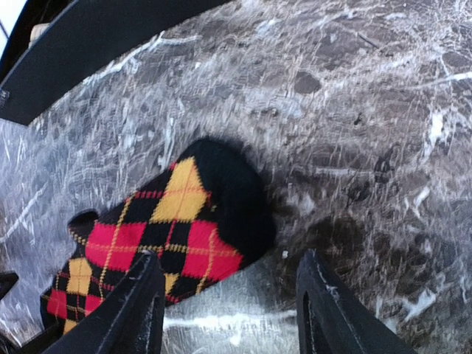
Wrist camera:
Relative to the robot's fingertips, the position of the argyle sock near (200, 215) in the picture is higher.
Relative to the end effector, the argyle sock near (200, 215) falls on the left.
